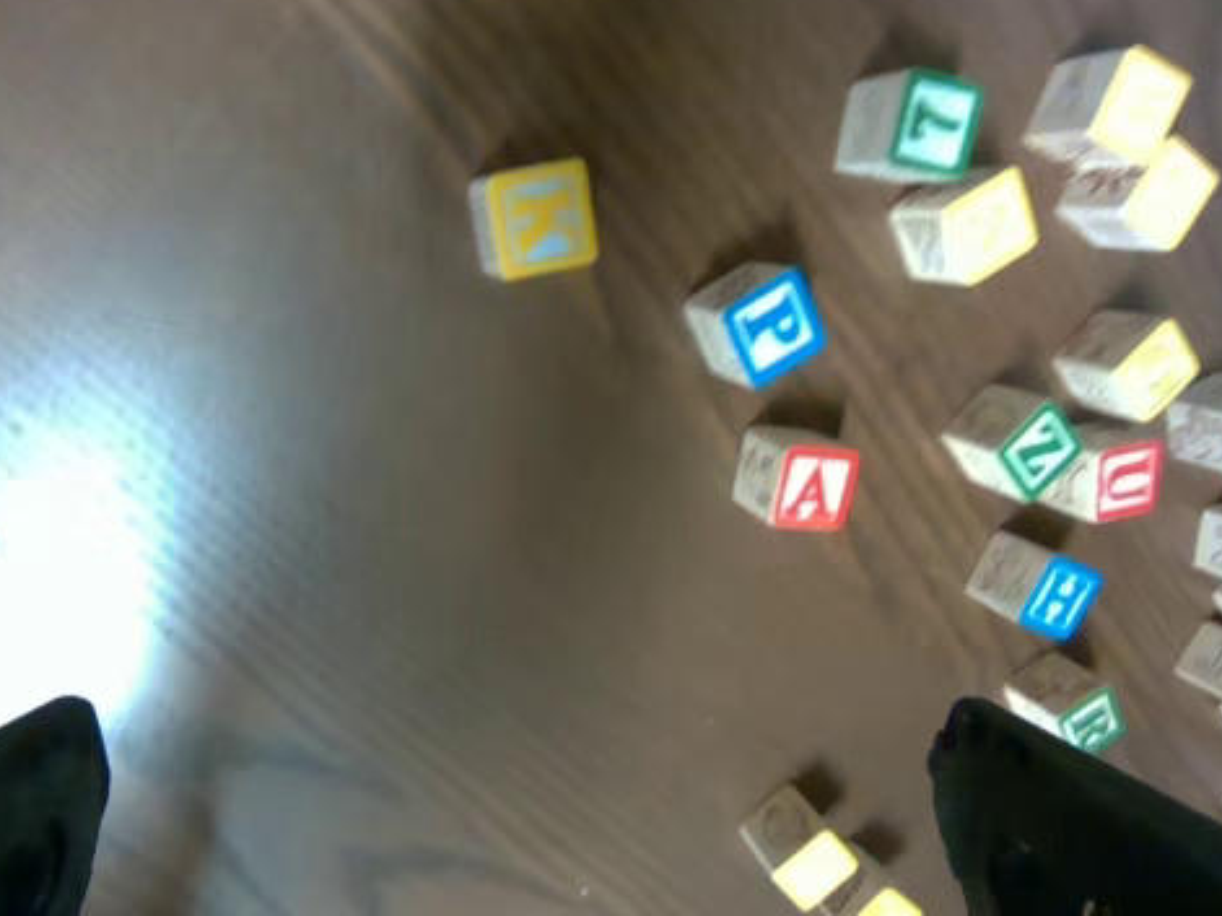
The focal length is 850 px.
If I nudge the wooden cube at <963, 224> away from the blue-faced cube at <751, 315>, which way does it travel in the photo, left or right? Right.
If a scanner bar swept this photo starting at its right side, which would it pass over later, the wooden cube at <963, 224> or the blue-faced cube at <751, 315>? The blue-faced cube.
